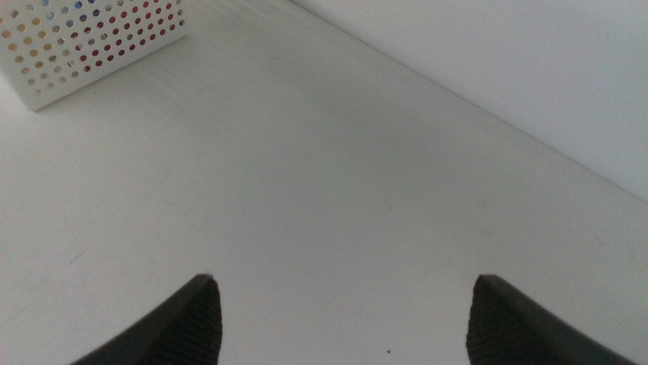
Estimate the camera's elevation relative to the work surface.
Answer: approx. 16.2 inches
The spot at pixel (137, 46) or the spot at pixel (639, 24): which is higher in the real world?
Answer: the spot at pixel (639, 24)
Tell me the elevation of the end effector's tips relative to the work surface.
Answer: approx. 11.8 inches
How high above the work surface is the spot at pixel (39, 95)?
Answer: approx. 1.2 inches
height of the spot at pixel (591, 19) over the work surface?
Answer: approx. 6.4 inches
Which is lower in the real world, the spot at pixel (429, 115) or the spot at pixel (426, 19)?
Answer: the spot at pixel (429, 115)
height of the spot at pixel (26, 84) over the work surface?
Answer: approx. 2.0 inches
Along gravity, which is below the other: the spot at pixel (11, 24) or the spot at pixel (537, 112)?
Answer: the spot at pixel (537, 112)
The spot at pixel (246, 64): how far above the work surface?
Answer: approx. 0.0 inches
